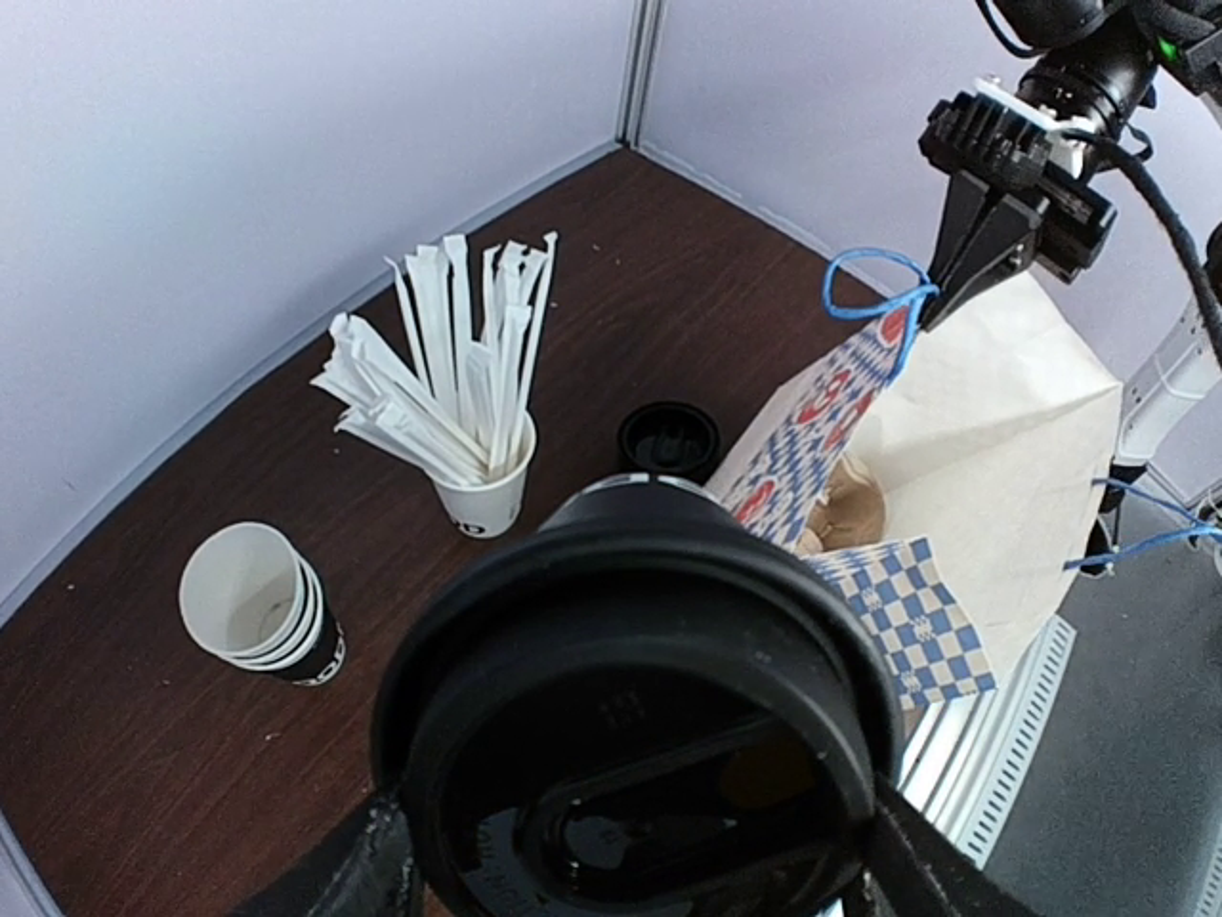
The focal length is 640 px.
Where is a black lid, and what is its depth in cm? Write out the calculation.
Location: (669, 438)
Edges: (619, 431), (719, 447)
Apparent span = sqrt((719 - 619)^2 + (447 - 431)^2) = 101 px
Physical span: about 9.0 cm
Depth = focal length * physical span / apparent span = 640 * 9.0 / 101 = 57.0 cm
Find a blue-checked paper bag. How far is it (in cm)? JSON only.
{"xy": [986, 444], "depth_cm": 40.8}
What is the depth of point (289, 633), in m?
0.35
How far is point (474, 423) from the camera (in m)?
0.46
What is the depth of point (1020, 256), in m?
0.26
